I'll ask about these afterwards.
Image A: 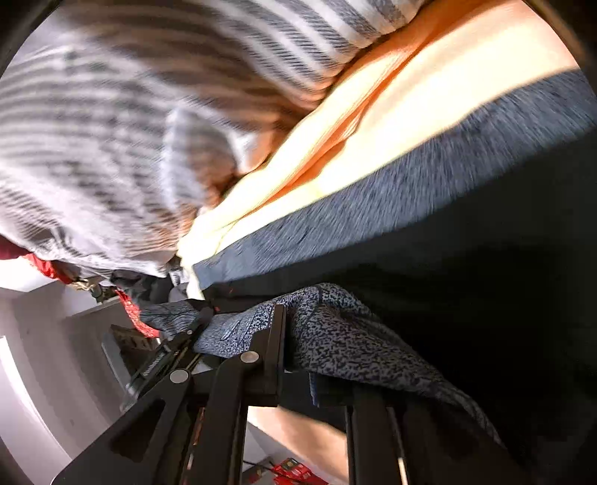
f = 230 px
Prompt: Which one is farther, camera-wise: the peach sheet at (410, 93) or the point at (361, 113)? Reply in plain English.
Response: The point at (361, 113) is the more distant one.

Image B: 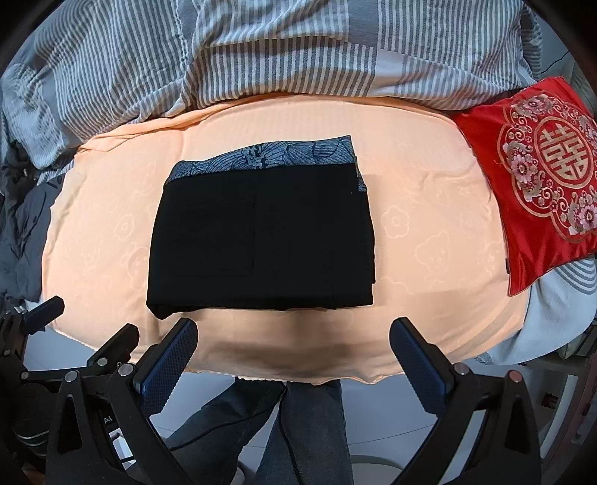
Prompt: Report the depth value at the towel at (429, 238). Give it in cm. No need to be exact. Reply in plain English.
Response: The depth is 30 cm.

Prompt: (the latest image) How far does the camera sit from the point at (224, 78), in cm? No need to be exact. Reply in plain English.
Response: Close to 32 cm.

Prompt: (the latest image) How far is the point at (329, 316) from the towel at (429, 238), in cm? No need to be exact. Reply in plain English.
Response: 19 cm

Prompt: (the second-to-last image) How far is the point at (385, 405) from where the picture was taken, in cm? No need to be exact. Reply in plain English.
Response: The point at (385, 405) sits about 5 cm away.

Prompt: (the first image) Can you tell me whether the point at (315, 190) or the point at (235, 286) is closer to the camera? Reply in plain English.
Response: The point at (315, 190) is in front.

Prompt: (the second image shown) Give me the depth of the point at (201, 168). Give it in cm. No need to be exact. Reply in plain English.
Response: Roughly 25 cm from the viewpoint.

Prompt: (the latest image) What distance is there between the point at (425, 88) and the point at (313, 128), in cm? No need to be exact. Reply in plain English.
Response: My estimate is 25 cm.

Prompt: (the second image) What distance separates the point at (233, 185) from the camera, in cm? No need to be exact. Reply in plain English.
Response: Its depth is about 25 cm.

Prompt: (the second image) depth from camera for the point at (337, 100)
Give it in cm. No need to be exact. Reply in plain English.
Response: About 37 cm.

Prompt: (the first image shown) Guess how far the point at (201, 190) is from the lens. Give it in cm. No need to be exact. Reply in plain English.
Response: Its depth is about 19 cm.

